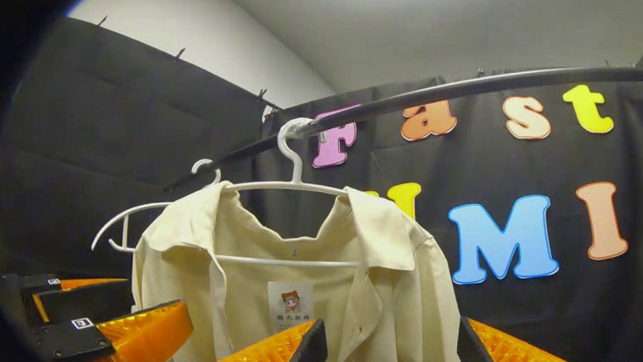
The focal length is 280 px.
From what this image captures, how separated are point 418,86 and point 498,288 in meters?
1.02

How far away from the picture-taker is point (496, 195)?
75.7 centimetres

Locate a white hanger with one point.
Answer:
[295, 183]

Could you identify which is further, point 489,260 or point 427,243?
point 489,260

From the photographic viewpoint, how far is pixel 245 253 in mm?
303

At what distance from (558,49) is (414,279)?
259.5 centimetres

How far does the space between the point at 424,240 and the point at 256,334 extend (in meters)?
0.25

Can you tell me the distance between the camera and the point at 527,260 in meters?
0.62

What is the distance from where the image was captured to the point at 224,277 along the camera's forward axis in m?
0.21

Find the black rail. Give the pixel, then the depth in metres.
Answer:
(495, 84), 0.206 metres

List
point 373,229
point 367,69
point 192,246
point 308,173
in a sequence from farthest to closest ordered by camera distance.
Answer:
point 367,69 → point 308,173 → point 373,229 → point 192,246

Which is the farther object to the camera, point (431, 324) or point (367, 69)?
point (367, 69)

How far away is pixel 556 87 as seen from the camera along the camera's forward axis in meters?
0.77

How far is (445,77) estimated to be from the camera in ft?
3.63

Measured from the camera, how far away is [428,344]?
0.26m

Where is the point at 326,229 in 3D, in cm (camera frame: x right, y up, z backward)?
(0.5, -6.4, -31.1)

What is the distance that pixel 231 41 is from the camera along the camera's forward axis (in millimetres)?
1815

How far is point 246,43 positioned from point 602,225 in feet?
8.41

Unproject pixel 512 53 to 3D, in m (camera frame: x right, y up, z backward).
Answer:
(1.537, 1.365, -1.693)
